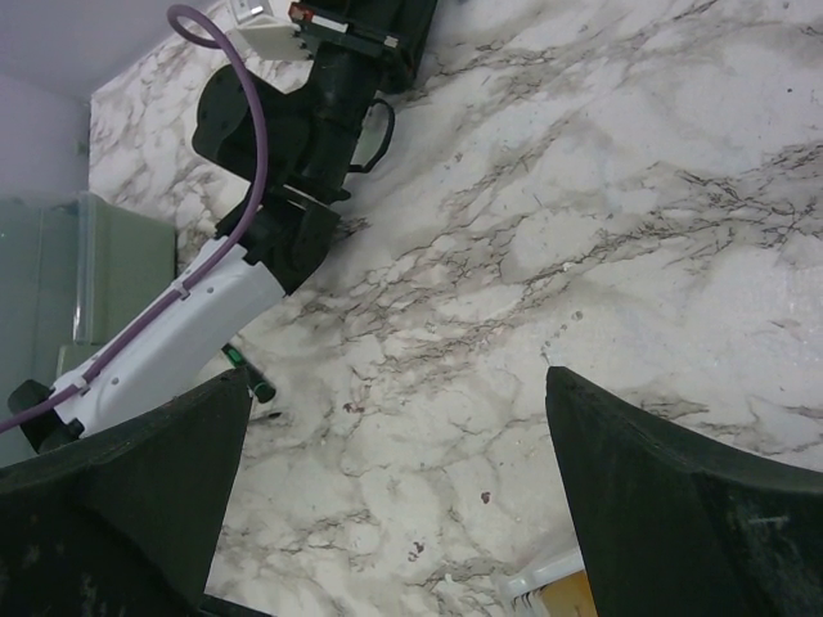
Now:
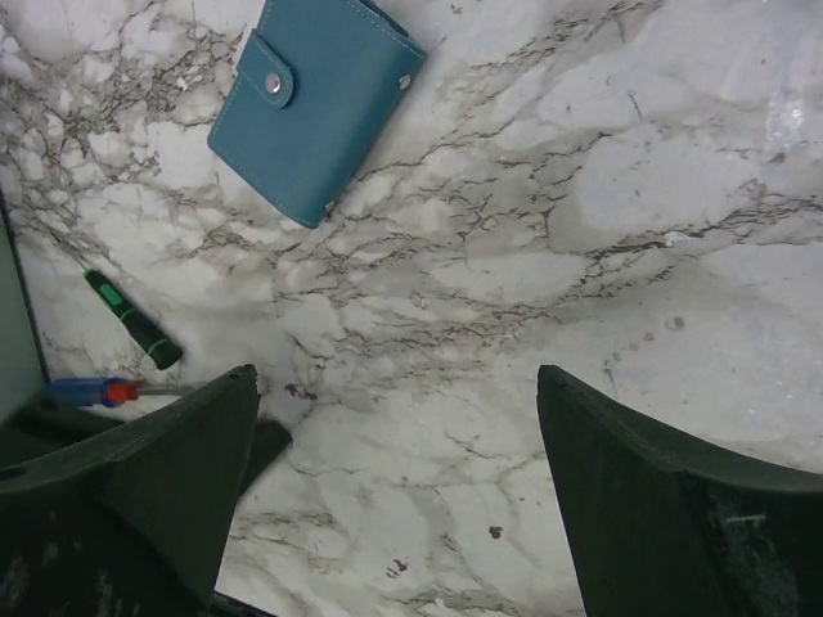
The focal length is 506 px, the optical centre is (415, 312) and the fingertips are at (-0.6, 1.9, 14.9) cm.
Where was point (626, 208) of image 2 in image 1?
[541, 253]
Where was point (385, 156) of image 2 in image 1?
[411, 244]
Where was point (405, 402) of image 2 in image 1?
[422, 402]
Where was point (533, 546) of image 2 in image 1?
[512, 505]
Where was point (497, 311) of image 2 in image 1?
[476, 326]
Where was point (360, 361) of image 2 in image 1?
[394, 377]
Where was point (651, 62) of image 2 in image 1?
[542, 179]
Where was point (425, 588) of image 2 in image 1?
[437, 565]
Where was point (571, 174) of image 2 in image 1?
[510, 239]
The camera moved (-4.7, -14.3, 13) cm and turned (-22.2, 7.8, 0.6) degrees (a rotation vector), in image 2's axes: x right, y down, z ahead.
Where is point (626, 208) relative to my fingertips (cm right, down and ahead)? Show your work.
Match in image 1: (541, 253)
Lens distortion: small
Without the rotation = (541, 253) rotated by (22.2, -7.8, -0.6) degrees = (479, 36)
Shift in y = 36 - 208 = -172 px
Pixels from centre = 36 - 312 = -276 px
Depth = (focal length * move down - pixels from centre * move ahead) / shift = (506 * (-14.3) - (-276) * 13) / (-172) = (-7235.8 - (-3588)) / (-172) = -3647.8 / (-172) = 21.2 cm
Right of the camera = (x - centre x) * depth / focal length = (626 - 415) * 21.2 / 506 = 8.8 cm
Down from the camera = (y - centre y) * depth / focal length = (208 - 312) * 21.2 / 506 = -4.4 cm
Offset = (right, down, depth) - fingertips = (8.8, -4.4, 21.2) - (-0.6, 1.9, 14.9) = (9.4, -6.3, 6.3) cm
Between the fingers? no
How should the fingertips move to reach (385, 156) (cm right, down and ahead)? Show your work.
Match in image 1: (411, 244)
Lens distortion: small
Without the rotation = (411, 244) rotated by (22.2, -7.8, -0.6) degrees = (333, 19)
Shift in y = 19 - 156 = -137 px
Pixels from centre = 19 - 312 = -293 px
Depth = (focal length * move down - pixels from centre * move ahead) / shift = (506 * (-14.3) - (-293) * 13) / (-137) = (-7235.8 - (-3809)) / (-137) = -3426.8 / (-137) = 25.0 cm
Right of the camera = (x - centre x) * depth / focal length = (385 - 415) * 25.0 / 506 = -1.5 cm
Down from the camera = (y - centre y) * depth / focal length = (156 - 312) * 25.0 / 506 = -7.7 cm
Offset = (right, down, depth) - fingertips = (-1.5, -7.7, 25.0) - (-0.6, 1.9, 14.9) = (-0.9, -9.6, 10.1) cm
Between the fingers? no
